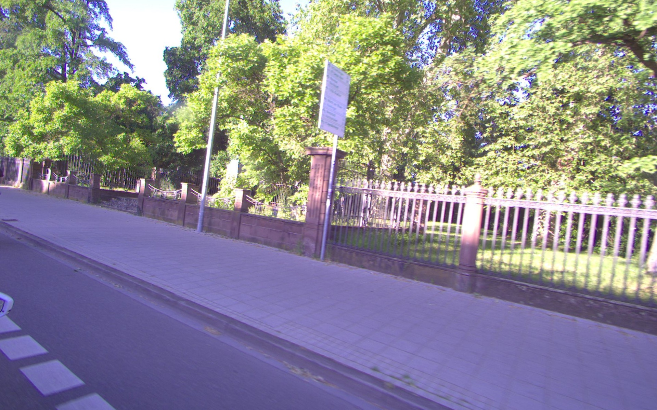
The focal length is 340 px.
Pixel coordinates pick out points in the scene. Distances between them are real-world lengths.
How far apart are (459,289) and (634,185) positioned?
19.2 meters

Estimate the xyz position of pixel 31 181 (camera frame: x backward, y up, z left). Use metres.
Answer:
(-21.59, 2.04, 19.07)

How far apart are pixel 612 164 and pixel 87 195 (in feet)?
95.4

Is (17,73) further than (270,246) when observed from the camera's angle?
Yes

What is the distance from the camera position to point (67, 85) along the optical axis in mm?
18302

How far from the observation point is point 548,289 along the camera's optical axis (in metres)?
5.99

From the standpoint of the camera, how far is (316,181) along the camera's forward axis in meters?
8.83

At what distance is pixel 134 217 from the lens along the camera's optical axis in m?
13.4

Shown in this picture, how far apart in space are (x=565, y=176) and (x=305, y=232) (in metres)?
21.6

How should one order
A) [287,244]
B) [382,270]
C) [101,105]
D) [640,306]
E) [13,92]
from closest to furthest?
[640,306] → [382,270] → [287,244] → [101,105] → [13,92]

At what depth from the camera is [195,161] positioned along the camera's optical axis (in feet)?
124

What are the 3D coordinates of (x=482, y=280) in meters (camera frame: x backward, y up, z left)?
(-6.57, -1.25, -2.98)

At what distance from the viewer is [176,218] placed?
1255 centimetres

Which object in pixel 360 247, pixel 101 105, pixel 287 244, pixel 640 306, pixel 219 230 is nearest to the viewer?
pixel 640 306

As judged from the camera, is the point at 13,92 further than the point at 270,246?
Yes

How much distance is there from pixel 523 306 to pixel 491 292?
0.56m

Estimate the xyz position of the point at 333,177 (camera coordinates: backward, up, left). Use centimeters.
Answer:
(-835, 88, -8)

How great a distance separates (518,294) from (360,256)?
11.0ft

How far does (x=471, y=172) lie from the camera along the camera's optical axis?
71.3ft

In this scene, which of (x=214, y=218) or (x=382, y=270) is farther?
(x=214, y=218)

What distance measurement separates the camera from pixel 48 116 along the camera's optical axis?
17313 mm

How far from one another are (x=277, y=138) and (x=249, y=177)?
18.4ft

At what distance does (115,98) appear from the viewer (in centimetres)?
1994
